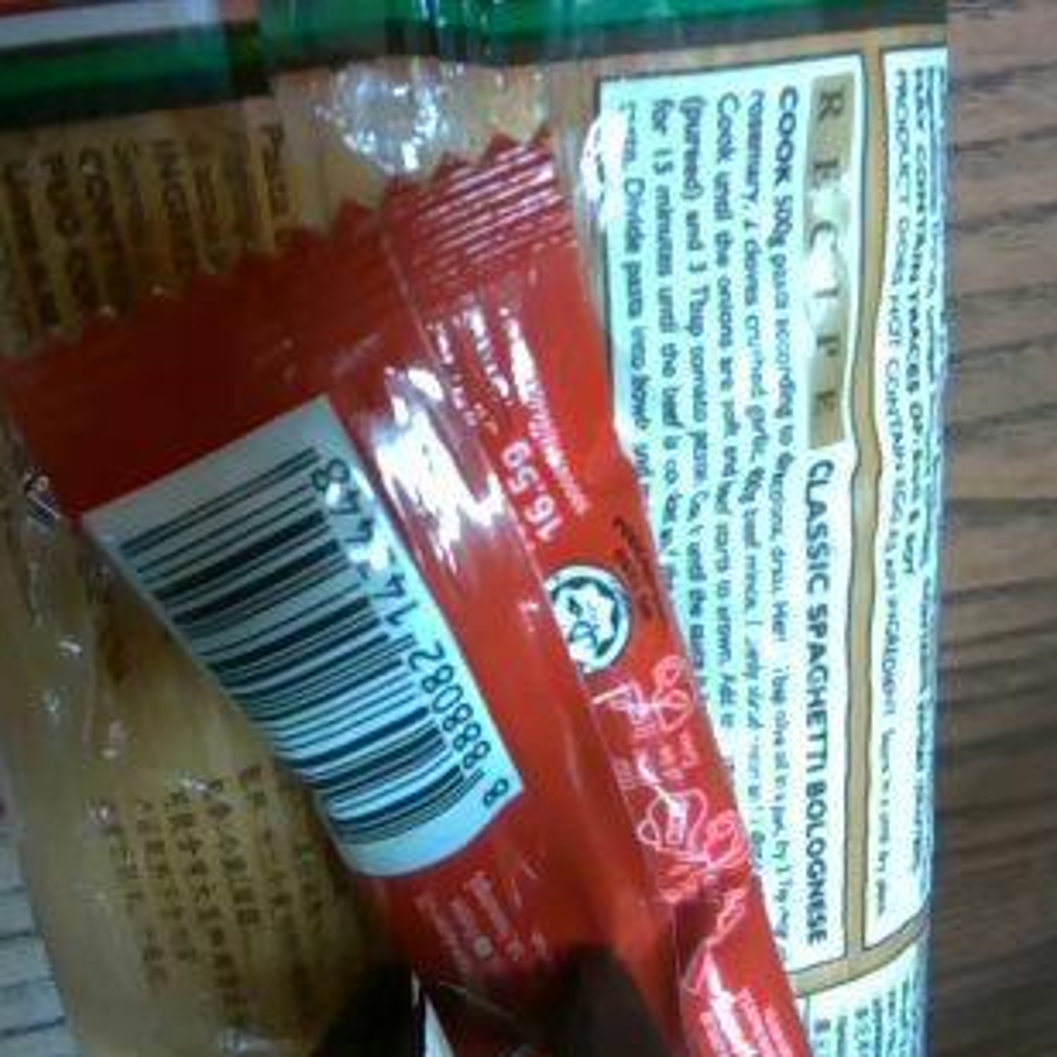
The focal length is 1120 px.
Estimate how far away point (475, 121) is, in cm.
6.5
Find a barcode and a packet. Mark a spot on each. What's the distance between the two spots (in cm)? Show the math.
Barcode: pixel (255, 547), depth: about 6.8 cm
Packet: pixel (324, 447), depth: about 6.6 cm
Difference across the image: about 0.7 cm
Depth difference = 6.8 - 6.6 = 0.2 cm
Straight-line distance = sqrt(difference across the image^2 + depth difference^2) = sqrt(0.7^2 + 0.2^2) = 0.7 cm
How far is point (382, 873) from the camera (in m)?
0.080
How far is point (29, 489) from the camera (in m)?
0.070
